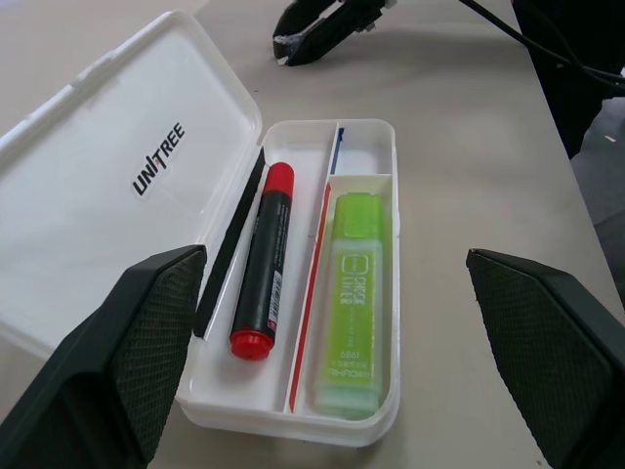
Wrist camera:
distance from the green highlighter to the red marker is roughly 45 mm
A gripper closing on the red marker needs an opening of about 17 mm.
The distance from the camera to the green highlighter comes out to 175 mm.
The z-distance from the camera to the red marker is 186 mm.
